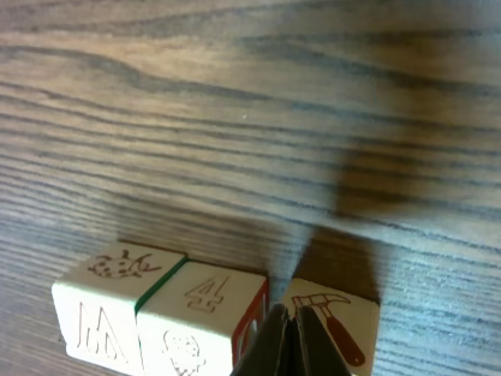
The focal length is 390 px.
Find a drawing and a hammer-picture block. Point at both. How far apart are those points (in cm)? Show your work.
Drawing: at (109, 268), depth ≈ 12.6 cm
Hammer-picture block: at (347, 312), depth ≈ 11.3 cm
Difference across the image ≈ 7.6 cm
Depth difference = 12.6 - 11.3 = 1.3 cm
Total distance = √(difference across the image² + depth difference²) = √(7.6² + 1.3²) = 7.7 cm
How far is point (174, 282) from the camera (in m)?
0.12
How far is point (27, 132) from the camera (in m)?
0.14
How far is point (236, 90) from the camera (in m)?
0.11
